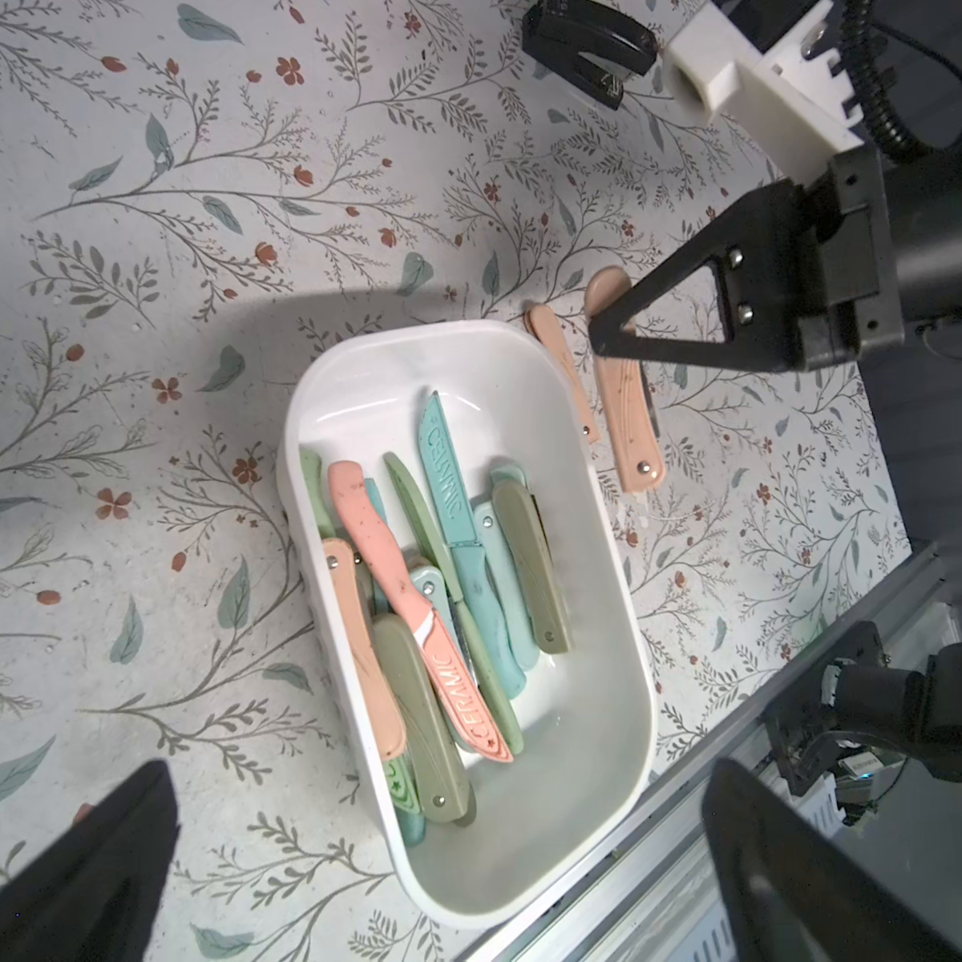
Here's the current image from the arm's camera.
distance from camera to the white storage box at (x=552, y=799) = 293mm.
the white storage box at (x=552, y=799) actual length = 244mm.
